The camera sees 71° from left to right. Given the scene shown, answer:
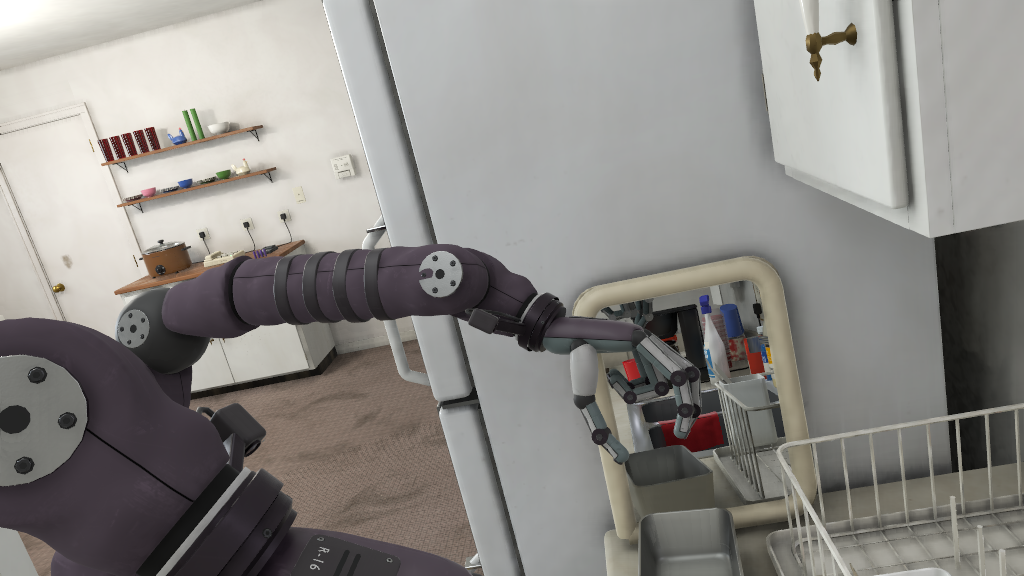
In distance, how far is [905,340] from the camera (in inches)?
38.60

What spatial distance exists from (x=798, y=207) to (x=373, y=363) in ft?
13.991

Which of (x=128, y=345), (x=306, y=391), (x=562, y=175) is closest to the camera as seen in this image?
(x=128, y=345)

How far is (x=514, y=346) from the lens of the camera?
40.23 inches

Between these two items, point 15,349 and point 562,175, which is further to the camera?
point 562,175

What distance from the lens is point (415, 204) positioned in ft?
3.199

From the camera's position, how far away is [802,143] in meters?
0.755

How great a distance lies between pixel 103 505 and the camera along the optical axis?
26.0 centimetres

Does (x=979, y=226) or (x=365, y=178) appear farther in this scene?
(x=365, y=178)

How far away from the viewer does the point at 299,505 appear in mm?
3267

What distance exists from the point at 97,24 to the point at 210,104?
32.25 inches

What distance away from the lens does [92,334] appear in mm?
276

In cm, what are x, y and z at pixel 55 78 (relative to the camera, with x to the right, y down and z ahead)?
(-310.6, -142.5, 489.5)

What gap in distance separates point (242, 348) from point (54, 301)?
1687mm

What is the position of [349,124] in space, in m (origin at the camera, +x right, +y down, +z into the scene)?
(-1.095, -1.102, 4.847)

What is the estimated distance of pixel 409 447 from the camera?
11.730ft

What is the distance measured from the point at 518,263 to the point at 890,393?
1.804 feet

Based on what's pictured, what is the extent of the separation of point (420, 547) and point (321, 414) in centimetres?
173.4

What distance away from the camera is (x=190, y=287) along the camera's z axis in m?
0.782

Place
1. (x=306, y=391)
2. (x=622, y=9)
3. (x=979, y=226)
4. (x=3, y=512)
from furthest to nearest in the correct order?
(x=306, y=391) > (x=622, y=9) > (x=979, y=226) > (x=3, y=512)

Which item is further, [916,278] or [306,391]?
[306,391]

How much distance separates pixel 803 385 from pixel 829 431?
0.083 meters

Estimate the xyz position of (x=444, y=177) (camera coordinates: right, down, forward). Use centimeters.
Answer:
(-9.0, -14.8, 96.1)
